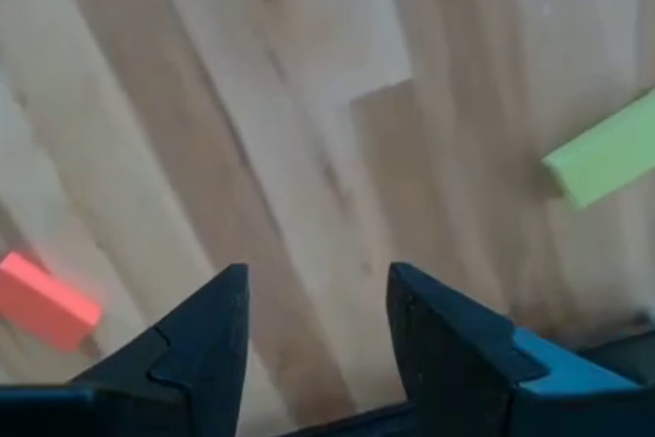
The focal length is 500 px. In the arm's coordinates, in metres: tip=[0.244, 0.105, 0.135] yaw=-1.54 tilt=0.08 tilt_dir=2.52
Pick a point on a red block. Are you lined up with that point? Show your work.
Red block: pixel (39, 299)
Spot straight below the gripper: (314, 110)
Error right in the image ≈ -0.148 m
Error up in the image ≈ -0.100 m
Image right, in the arm's axes = (cos(yaw), sin(yaw)) = (cos(-1.54), sin(-1.54)) = (0.031, -1.000)
Image up, in the arm's axes = (-sin(yaw), cos(yaw)) = (1.000, 0.031)
Move = error right * image right + error up * image up = -0.148 * (0.031, -1.000) + (-0.100) * (1.000, 0.031) = (-0.105, 0.145) m
Target = tip + move = (0.244, 0.105) + (-0.105, 0.145) = (0.139, 0.250) m
Distance to move = sqrt((-0.105)^2 + 0.145^2) = 0.179 m
Lined up (within 0.02 m)? 0.179 >= 0.02, so no
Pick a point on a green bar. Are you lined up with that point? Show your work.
Green bar: pixel (617, 148)
Spot straight below the gripper: (314, 110)
Error right in the image ≈ 0.145 m
Error up in the image ≈ -0.013 m
Image right, in the arm's axes = (cos(yaw), sin(yaw)) = (cos(-1.54), sin(-1.54)) = (0.031, -1.000)
Image up, in the arm's axes = (-sin(yaw), cos(yaw)) = (1.000, 0.031)
Move = error right * image right + error up * image up = 0.145 * (0.031, -1.000) + (-0.013) * (1.000, 0.031) = (-0.009, -0.145) m
Target = tip + move = (0.244, 0.105) + (-0.009, -0.145) = (0.235, -0.040) m
Distance to move = sqrt((-0.009)^2 + (-0.145)^2) = 0.145 m
Lined up (within 0.02 m)? 0.145 >= 0.02, so no
